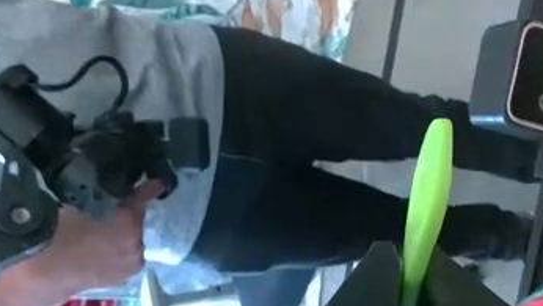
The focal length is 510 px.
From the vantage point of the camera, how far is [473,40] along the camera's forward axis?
1.50 metres

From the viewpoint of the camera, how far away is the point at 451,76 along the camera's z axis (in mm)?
1564

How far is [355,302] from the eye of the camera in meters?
0.07

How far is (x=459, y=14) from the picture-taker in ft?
5.19

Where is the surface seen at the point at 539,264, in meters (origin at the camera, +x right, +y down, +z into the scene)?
(0.132, 0.055, 0.232)

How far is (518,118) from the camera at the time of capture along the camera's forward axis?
202 millimetres

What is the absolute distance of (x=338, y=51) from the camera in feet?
7.82

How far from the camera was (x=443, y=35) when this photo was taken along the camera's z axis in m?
1.64

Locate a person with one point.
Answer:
(162, 74)

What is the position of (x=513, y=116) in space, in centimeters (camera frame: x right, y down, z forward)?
(10.2, -1.5, 20.2)

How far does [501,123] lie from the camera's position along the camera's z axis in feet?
0.68
